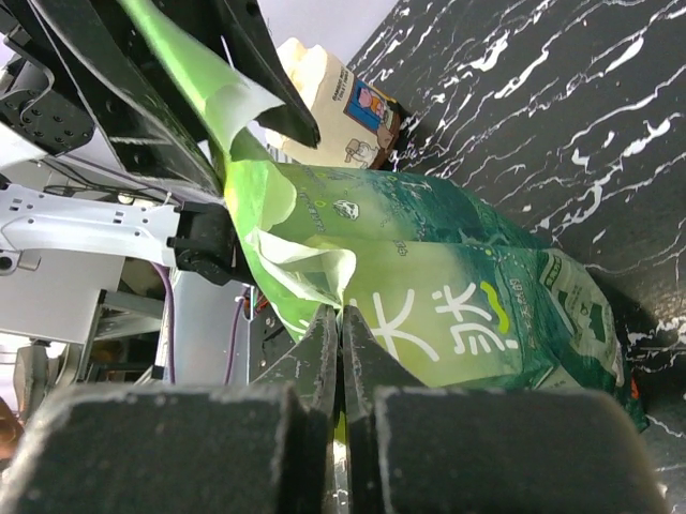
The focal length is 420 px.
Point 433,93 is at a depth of 0.45 m.
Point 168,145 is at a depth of 0.21 m.
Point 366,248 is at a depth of 0.18 m.
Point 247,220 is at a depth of 0.18 m.
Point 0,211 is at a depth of 0.45 m.
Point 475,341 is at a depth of 0.17 m.
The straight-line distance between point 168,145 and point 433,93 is 0.32 m.
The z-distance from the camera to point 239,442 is 0.03 m.
